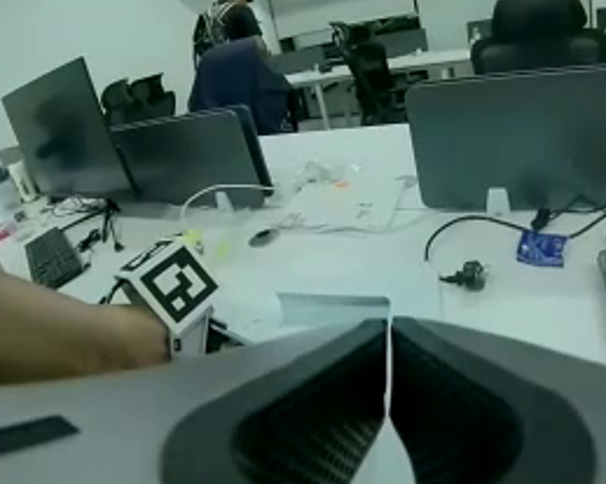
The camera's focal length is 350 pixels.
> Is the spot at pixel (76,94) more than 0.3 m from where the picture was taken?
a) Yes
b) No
a
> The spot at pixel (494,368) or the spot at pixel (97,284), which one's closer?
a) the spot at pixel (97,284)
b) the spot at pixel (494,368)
b
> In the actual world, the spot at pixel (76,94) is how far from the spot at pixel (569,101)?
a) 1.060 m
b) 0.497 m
a
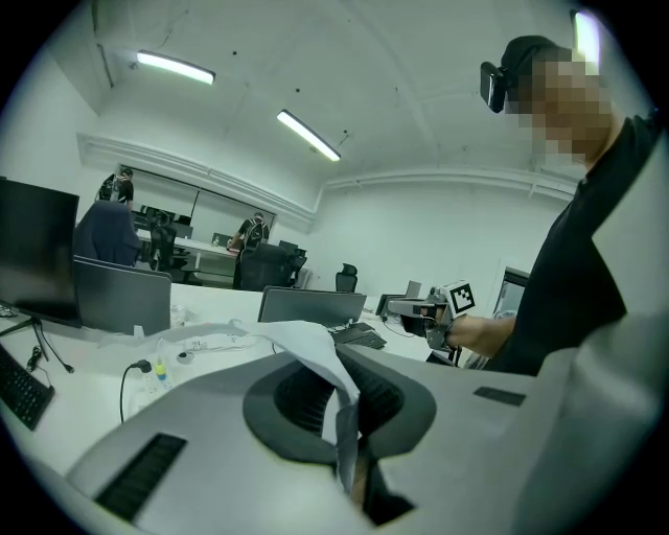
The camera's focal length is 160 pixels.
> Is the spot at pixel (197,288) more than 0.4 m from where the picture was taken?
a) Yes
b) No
a
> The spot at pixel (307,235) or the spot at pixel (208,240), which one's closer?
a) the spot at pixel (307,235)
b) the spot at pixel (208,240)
b
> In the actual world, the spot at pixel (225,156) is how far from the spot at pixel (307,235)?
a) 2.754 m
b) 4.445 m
a
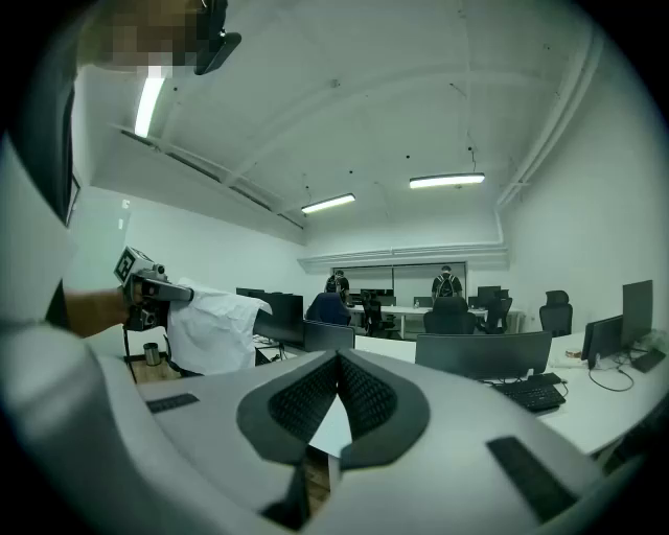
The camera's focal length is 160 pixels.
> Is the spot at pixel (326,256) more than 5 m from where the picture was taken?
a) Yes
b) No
b
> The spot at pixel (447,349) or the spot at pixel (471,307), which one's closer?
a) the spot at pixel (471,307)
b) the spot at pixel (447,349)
b
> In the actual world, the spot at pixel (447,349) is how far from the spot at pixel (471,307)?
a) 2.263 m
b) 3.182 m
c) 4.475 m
b
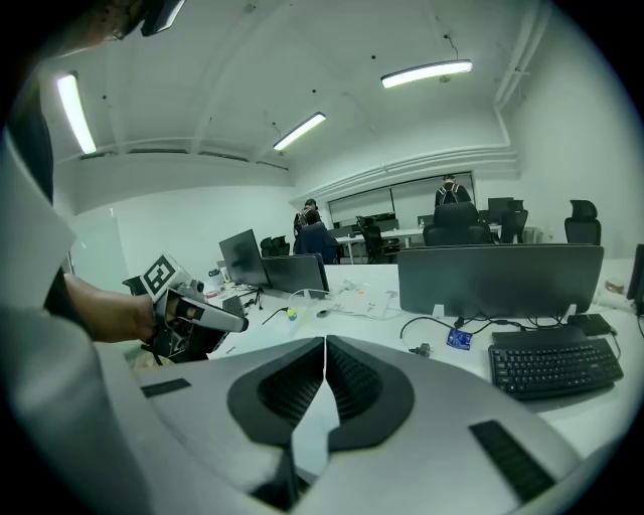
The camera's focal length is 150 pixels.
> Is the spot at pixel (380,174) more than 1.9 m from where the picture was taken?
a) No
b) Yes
b
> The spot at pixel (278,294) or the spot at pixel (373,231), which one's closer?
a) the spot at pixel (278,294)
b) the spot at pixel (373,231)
a
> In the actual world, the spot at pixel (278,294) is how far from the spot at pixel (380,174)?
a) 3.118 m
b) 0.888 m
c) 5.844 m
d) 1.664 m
a
